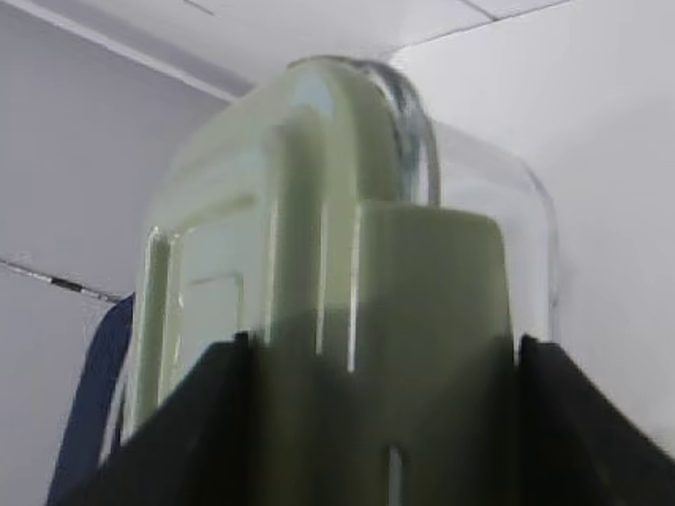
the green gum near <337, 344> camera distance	not in the image
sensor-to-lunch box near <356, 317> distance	0.10 m
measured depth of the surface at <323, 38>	0.94 m
